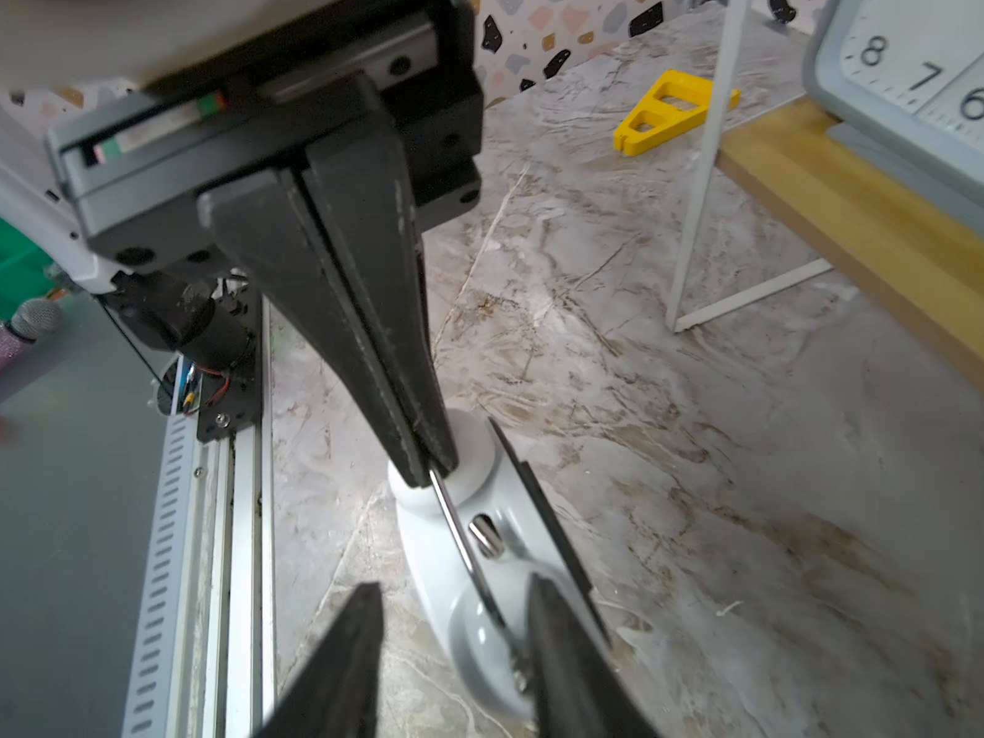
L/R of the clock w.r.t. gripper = right
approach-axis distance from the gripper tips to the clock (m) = 0.139
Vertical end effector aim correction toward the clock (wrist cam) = up
